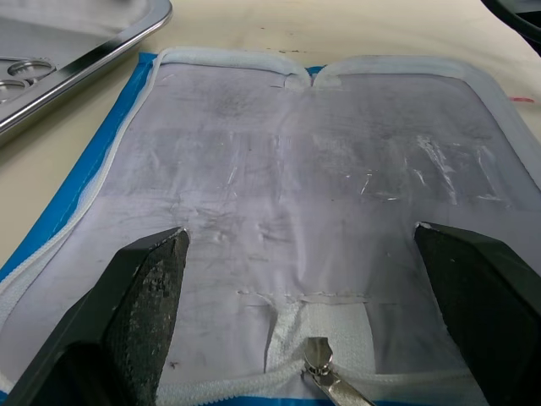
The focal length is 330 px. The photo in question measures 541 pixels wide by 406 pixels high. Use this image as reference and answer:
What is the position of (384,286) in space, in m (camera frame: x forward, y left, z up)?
(0.099, -0.033, -0.025)

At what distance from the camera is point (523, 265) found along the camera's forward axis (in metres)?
0.066

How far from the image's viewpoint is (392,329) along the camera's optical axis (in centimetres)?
9.1

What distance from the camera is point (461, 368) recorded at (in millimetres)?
82

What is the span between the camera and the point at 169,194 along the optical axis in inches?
4.88

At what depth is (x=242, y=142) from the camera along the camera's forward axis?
0.143m

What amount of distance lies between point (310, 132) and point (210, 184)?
0.050m

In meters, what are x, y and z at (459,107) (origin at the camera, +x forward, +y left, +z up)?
(0.157, -0.089, 0.045)

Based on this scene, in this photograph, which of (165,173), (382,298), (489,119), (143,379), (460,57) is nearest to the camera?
(143,379)

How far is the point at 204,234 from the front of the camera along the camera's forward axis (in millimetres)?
113

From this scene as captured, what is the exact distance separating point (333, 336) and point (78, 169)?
0.110 metres

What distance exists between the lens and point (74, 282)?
10.0cm

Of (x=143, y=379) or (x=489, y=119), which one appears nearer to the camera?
(x=143, y=379)

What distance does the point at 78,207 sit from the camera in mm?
117

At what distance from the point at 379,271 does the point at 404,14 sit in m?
0.237

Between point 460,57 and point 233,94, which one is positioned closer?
point 233,94

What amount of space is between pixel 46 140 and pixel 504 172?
0.649 feet

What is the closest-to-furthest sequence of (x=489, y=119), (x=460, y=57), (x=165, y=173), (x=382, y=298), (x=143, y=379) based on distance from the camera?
(x=143, y=379) < (x=382, y=298) < (x=165, y=173) < (x=489, y=119) < (x=460, y=57)

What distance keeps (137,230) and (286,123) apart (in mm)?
79

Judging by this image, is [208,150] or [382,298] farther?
[208,150]

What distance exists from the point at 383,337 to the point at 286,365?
0.027 m

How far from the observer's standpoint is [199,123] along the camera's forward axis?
0.503ft

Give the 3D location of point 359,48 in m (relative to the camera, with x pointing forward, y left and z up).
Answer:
(0.217, -0.057, 0.100)
